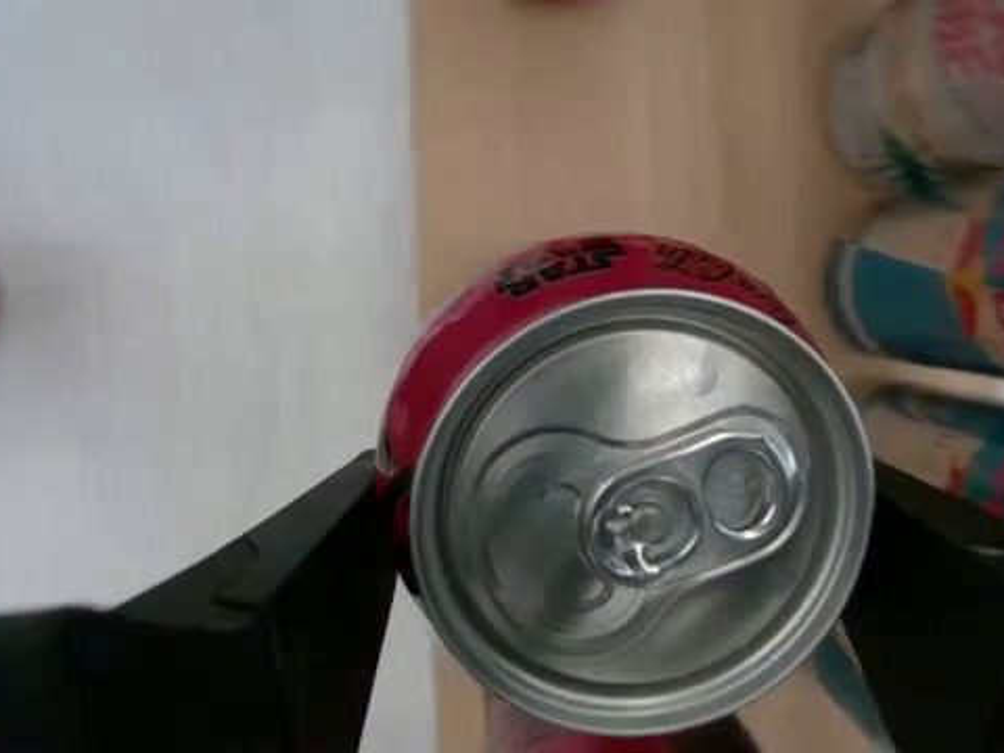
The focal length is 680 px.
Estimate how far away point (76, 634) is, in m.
0.04
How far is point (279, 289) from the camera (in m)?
0.35
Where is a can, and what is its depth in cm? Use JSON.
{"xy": [624, 450], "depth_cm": 8.1}
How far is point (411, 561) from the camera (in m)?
0.08
